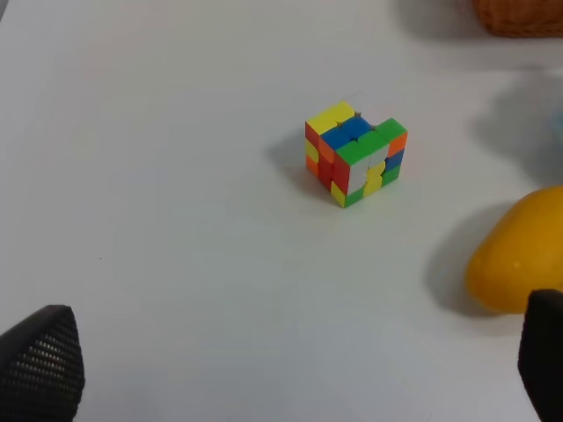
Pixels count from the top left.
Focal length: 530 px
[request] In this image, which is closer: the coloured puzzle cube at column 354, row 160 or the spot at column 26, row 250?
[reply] the coloured puzzle cube at column 354, row 160
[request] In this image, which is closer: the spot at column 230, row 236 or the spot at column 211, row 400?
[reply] the spot at column 211, row 400
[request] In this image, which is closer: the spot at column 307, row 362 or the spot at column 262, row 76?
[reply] the spot at column 307, row 362
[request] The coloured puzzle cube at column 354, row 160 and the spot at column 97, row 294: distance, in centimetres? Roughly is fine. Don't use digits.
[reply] eighteen centimetres
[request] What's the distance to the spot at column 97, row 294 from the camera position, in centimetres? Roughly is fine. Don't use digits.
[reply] thirty-four centimetres
